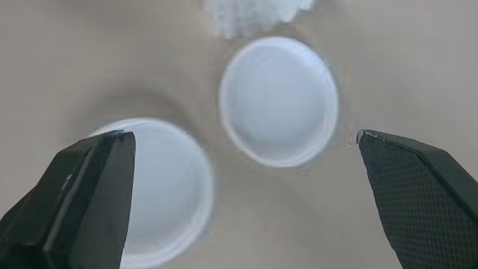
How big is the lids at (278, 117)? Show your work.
Real span ≈ 7.1 cm
Opposite edges: (278, 37), (278, 167)
Span in the image = 167 - 37 = 130 px
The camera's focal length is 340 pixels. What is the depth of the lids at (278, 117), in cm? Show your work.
Distance = focal length · real span / span in the image = 340 · 7.1 / 130 = 18.6 cm
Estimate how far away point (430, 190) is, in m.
0.070
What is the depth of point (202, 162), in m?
0.169
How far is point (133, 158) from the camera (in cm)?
10.0
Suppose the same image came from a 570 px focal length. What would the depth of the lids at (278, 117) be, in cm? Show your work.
Distance = focal length · real span / span in the image = 570 · 7.1 / 130 = 31.1 cm
